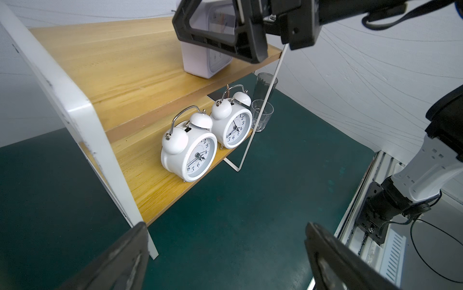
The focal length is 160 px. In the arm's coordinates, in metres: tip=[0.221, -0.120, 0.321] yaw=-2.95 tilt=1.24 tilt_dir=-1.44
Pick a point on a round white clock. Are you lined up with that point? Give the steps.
Round white clock: pixel (188, 149)
Spot straight below the gripper: (203, 285)
Error right in the picture ≈ -0.043 m
Error up in the picture ≈ 0.113 m
Picture right, in the arm's axes = (cos(yaw), sin(yaw)) = (cos(-2.95), sin(-2.95)) = (-0.982, -0.190)
Picture up, in the arm's axes = (-sin(yaw), cos(yaw)) = (0.190, -0.982)
Move = error right × picture right + error up × picture up = -0.043 × (-0.982, -0.190) + 0.113 × (0.190, -0.982) = (0.064, -0.103) m
Target = tip + move = (0.221, -0.120) + (0.064, -0.103) = (0.285, -0.223) m
Length of the move = √(0.064² + (-0.103)²) = 0.121 m
Lined up (within 0.02 m)? 0.121 ≥ 0.02, so no
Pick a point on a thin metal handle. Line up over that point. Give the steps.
Thin metal handle: pixel (167, 134)
Spot straight below the gripper: (203, 285)
Error right in the picture ≈ -0.070 m
Error up in the picture ≈ 0.118 m
Picture right, in the arm's axes = (cos(yaw), sin(yaw)) = (cos(-2.95), sin(-2.95)) = (-0.982, -0.190)
Picture up, in the arm's axes = (-sin(yaw), cos(yaw)) = (0.190, -0.982)
Move = error right × picture right + error up × picture up = -0.070 × (-0.982, -0.190) + 0.118 × (0.190, -0.982) = (0.091, -0.103) m
Target = tip + move = (0.221, -0.120) + (0.091, -0.103) = (0.312, -0.223) m
Length of the move = √(0.091² + (-0.103)²) = 0.137 m
Lined up to begin with (within 0.02 m)? 0.137 ≥ 0.02, so no
